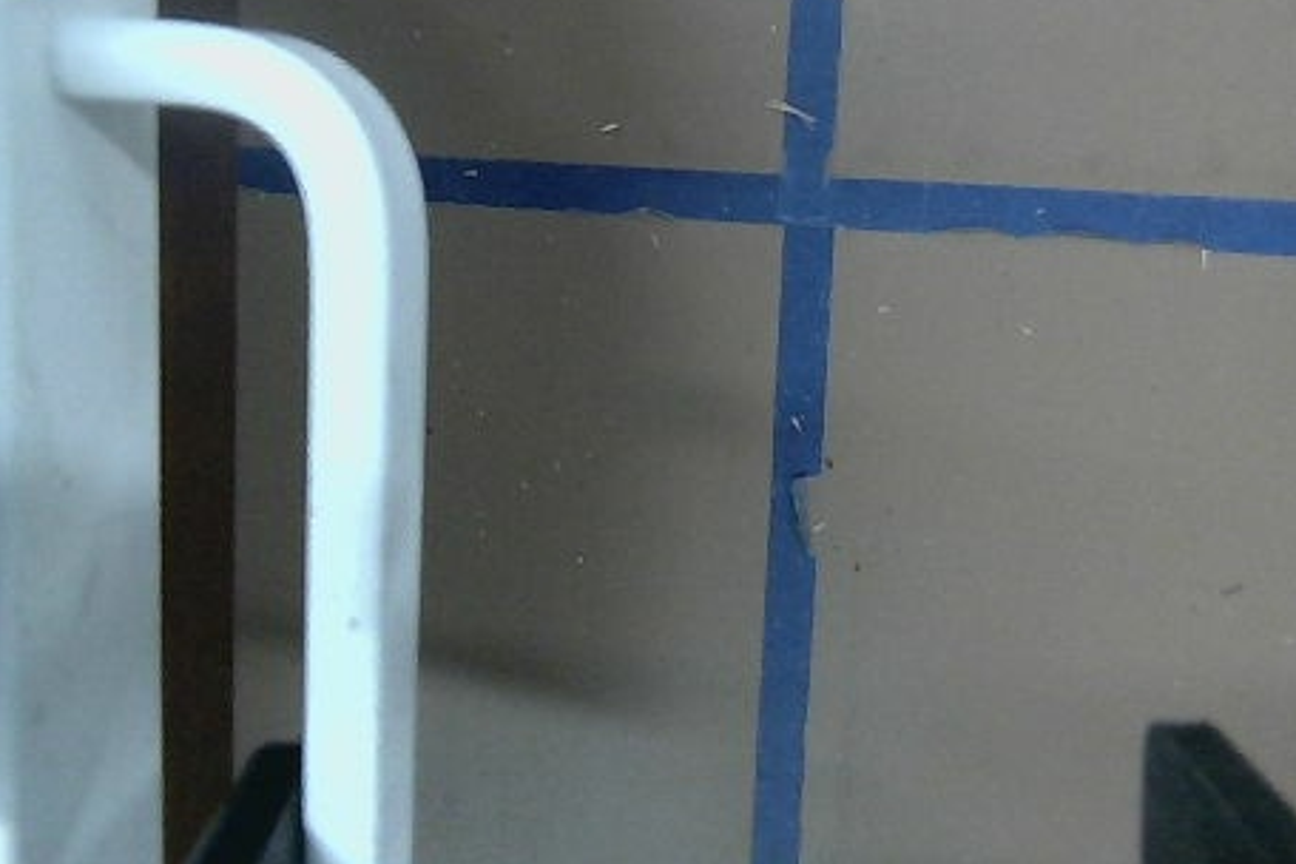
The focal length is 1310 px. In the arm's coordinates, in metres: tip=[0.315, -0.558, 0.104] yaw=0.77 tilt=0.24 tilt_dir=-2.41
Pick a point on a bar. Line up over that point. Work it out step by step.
Bar: pixel (368, 447)
Going straight down, the gripper lands at: (822, 524)
Error right in the picture ≈ -0.029 m
Error up in the picture ≈ 0.045 m
Picture right, in the arm's axes = (cos(yaw), sin(yaw)) = (cos(0.77), sin(0.77)) = (0.718, 0.696)
Picture up, in the arm's axes = (-sin(yaw), cos(yaw)) = (-0.696, 0.718)
Move = error right * picture right + error up * picture up = -0.029 * (0.718, 0.696) + 0.045 * (-0.696, 0.718) = (-0.052, 0.012) m
New position = tip + move = (0.315, -0.558) + (-0.052, 0.012) = (0.263, -0.546) m
Length of the move = sqrt((-0.052)^2 + 0.012^2) = 0.053 m
Lined up before moving (within 0.02 m)? 0.053 >= 0.02, so no
